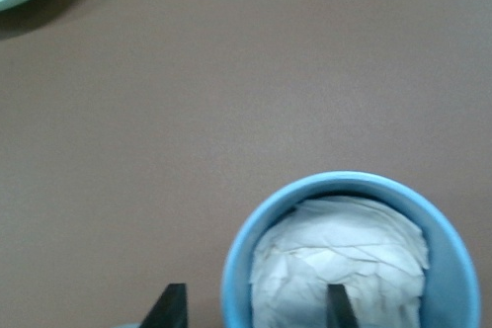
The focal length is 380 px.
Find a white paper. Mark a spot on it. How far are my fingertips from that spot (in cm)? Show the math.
Where the fingertips would meet: at (254, 302), depth ~ 16.4 cm
White paper: at (356, 242), depth ~ 15.8 cm
Ahead = object depth - fingertip depth = 15.8 - 16.4 = -0.6 cm
Right of the fingertips ~ 4.2 cm
Down from the fingertips ~ -2.7 cm
Straight-line distance = sqrt(ahead**2 + right**2 + down**2) = sqrt((-0.6)**2 + 4.2**2 + (-2.7)**2) = 5.0 cm
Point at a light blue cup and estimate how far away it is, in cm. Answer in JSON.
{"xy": [450, 306], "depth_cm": 16.8}
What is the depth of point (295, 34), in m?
0.238
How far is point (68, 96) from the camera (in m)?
0.249
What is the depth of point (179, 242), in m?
0.226
